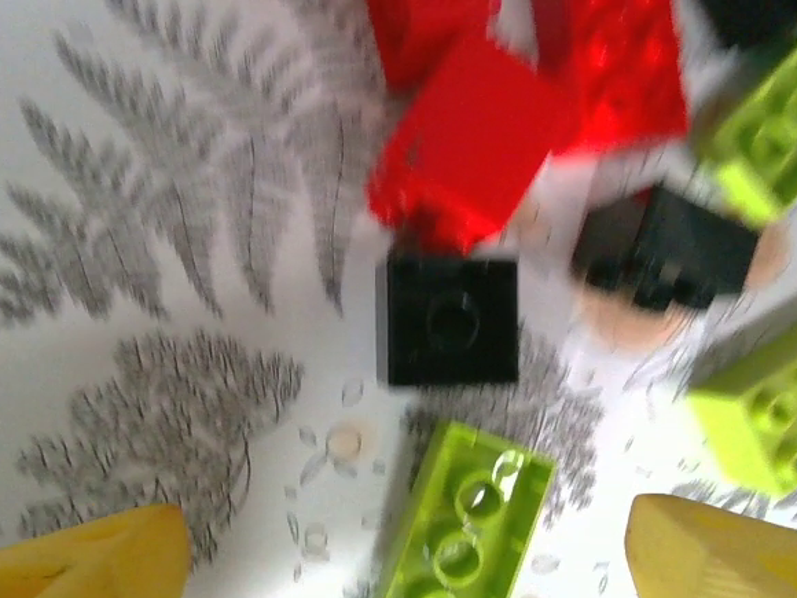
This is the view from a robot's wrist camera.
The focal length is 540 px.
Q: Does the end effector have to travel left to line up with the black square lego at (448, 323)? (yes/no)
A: no
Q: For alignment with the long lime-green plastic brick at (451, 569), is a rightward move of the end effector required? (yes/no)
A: yes
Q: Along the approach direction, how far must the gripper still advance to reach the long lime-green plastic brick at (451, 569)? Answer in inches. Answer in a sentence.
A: The approach depth from the fingertips to the long lime-green plastic brick at (451, 569) is about 1.0 in.
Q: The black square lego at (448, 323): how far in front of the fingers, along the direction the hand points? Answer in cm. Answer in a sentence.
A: The gripper's remaining advance to be level with the black square lego at (448, 323) is 4.4 cm.
